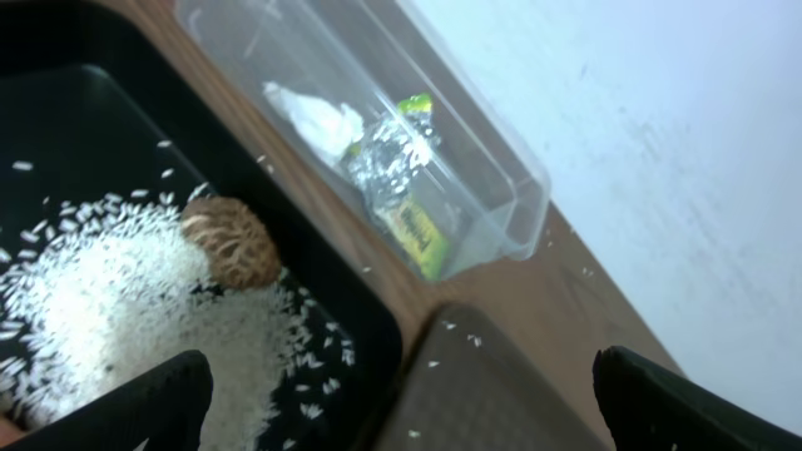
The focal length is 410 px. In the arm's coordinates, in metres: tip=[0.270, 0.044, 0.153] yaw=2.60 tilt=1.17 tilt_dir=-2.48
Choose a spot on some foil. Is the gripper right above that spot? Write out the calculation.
Foil: at (399, 142)
Going straight down, the gripper lands at: (193, 428)
Gap right in the picture ≈ 0.090 m
Gap up in the picture ≈ 0.217 m
Picture right, in the arm's axes = (cos(yaw), sin(yaw)) = (cos(2.60), sin(2.60)) = (-0.857, 0.516)
Picture up, in the arm's axes = (-sin(yaw), cos(yaw)) = (-0.516, -0.857)
Move = gap right × picture right + gap up × picture up = 0.090 × (-0.857, 0.516) + 0.217 × (-0.516, -0.857) = (-0.189, -0.140) m
New position = tip + move = (0.270, 0.044) + (-0.189, -0.140) = (0.081, -0.096) m
Distance to move = √((-0.189)² + (-0.140)²) = 0.235 m
Lined up (within 0.02 m)? 0.235 ≥ 0.02, so no
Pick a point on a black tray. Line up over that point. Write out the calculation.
Black tray: at (95, 98)
Going straight down, the gripper lands at: (193, 428)
Gap right in the picture ≈ -0.100 m
Gap up in the picture ≈ 0.164 m
Picture right, in the arm's axes = (cos(yaw), sin(yaw)) = (cos(2.60), sin(2.60)) = (-0.857, 0.516)
Picture up, in the arm's axes = (-sin(yaw), cos(yaw)) = (-0.516, -0.857)
Move = gap right × picture right + gap up × picture up = -0.100 × (-0.857, 0.516) + 0.164 × (-0.516, -0.857) = (0.001, -0.192) m
New position = tip + move = (0.270, 0.044) + (0.001, -0.192) = (0.271, -0.148) m
Distance to move = √(0.001² + (-0.192)²) = 0.192 m
Lined up already (within 0.02 m)? 0.192 ≥ 0.02, so no
